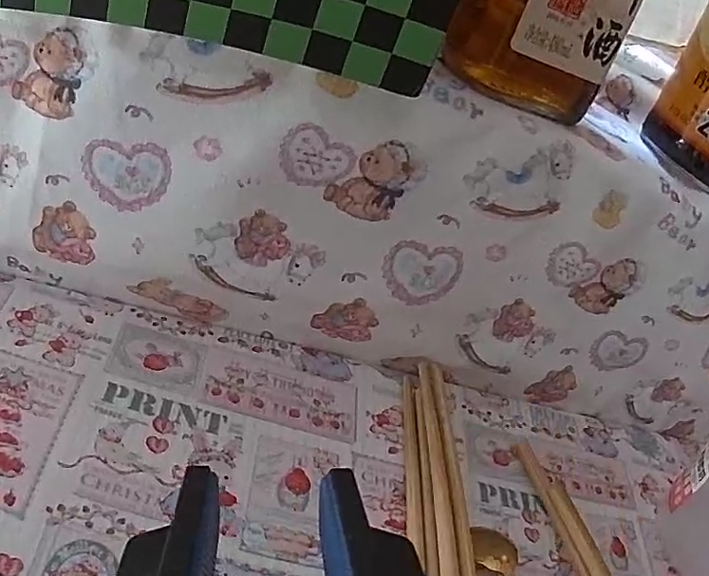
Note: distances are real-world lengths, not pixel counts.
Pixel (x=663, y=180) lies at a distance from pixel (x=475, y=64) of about 105 mm.
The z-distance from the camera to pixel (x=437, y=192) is 235 mm.
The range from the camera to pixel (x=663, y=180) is 244 mm.
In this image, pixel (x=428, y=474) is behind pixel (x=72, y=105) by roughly 59 mm.
